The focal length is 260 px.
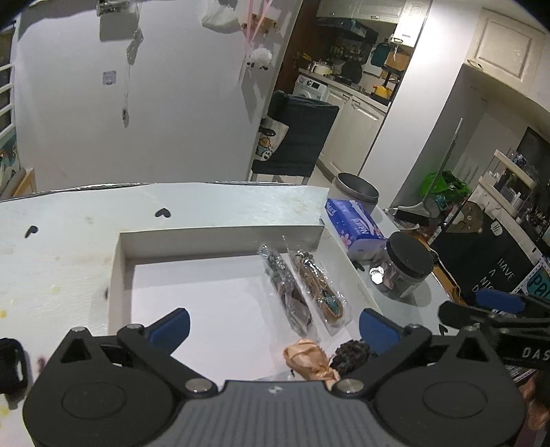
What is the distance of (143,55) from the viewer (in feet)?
2.105

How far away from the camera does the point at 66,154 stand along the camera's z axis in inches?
30.37

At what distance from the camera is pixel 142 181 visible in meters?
1.029

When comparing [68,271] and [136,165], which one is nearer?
[68,271]

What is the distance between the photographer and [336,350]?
0.937ft

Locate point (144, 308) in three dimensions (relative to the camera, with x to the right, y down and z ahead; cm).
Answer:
(-16.1, 7.1, 28.3)

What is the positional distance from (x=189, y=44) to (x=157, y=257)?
85.8 cm

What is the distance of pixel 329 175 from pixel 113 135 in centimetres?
195.7

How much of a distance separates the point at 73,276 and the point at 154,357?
0.317 metres

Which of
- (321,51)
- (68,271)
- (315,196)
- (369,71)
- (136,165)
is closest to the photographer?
(68,271)

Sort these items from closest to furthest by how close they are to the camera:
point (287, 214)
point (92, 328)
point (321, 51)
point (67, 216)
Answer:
point (92, 328), point (67, 216), point (287, 214), point (321, 51)

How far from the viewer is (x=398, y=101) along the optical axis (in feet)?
4.747

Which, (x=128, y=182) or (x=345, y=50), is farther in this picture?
(x=345, y=50)

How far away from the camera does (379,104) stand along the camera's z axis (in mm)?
1626

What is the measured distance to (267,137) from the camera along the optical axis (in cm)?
115.5

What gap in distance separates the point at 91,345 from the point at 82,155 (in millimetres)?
1152

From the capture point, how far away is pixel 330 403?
0.053 meters

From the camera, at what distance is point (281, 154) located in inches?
49.53

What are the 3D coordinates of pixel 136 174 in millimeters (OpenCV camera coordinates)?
(-617, -345, 994)

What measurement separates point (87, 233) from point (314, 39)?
10.993 ft

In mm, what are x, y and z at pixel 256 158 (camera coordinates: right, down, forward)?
(-89, -466, 1233)

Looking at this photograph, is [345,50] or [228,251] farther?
[345,50]

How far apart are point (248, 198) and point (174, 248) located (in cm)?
21.3
